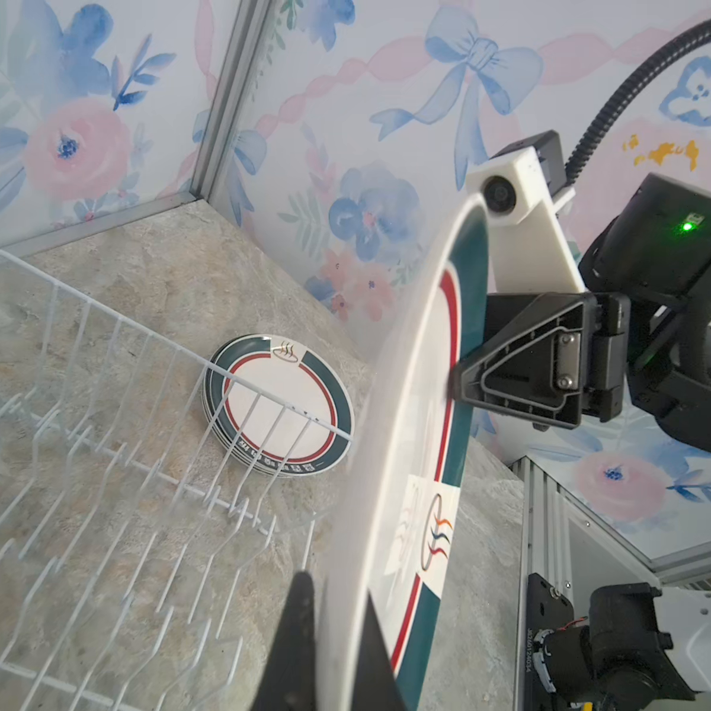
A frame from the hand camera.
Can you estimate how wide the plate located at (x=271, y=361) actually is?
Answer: 0.183 meters.
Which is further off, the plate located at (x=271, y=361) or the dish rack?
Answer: The plate.
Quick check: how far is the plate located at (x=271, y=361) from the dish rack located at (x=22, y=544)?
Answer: 0.291 meters.
